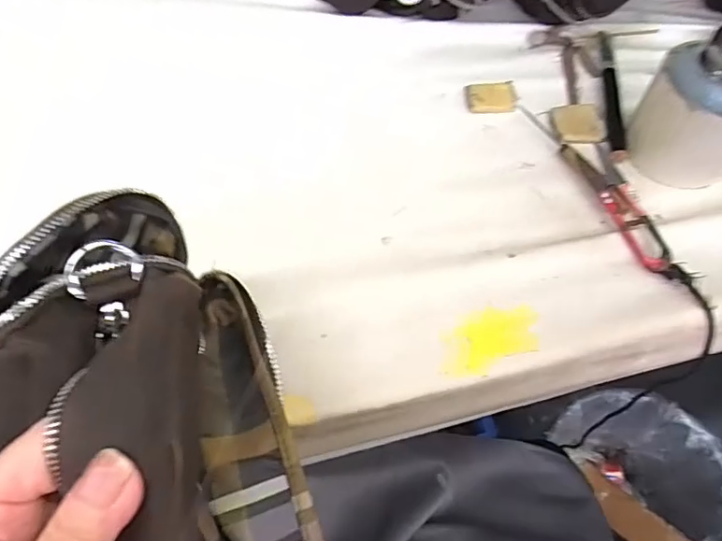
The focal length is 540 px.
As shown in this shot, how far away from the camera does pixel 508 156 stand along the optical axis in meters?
0.411

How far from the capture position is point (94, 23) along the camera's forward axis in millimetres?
496

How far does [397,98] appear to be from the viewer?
457 millimetres

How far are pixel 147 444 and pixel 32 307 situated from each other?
7.4 centimetres

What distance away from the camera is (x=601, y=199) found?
372mm

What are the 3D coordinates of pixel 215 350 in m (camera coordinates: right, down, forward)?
(-0.068, 0.037, 0.252)

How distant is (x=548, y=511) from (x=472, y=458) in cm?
7.9

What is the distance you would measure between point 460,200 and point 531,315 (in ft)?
0.336

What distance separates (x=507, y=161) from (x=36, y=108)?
1.270ft

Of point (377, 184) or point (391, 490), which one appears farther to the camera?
point (391, 490)

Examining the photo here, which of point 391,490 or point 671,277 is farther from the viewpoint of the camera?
point 391,490

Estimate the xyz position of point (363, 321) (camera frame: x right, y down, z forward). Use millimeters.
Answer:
(2, 33, 344)

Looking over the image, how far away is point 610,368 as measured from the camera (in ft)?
1.138

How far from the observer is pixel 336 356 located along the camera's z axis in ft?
1.103

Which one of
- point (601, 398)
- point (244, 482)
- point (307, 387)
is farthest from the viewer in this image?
point (601, 398)

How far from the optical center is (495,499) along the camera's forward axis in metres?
0.488

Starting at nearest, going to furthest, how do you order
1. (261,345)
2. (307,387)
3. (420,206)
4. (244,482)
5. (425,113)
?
(244,482), (261,345), (307,387), (420,206), (425,113)

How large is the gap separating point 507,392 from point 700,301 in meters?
0.136

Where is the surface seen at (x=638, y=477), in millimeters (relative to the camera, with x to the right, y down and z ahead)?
(400, 299, 768)

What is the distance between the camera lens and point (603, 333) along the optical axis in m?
0.336

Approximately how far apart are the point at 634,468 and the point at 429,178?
617 millimetres

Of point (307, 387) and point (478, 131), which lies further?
point (478, 131)

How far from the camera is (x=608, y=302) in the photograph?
1.136ft
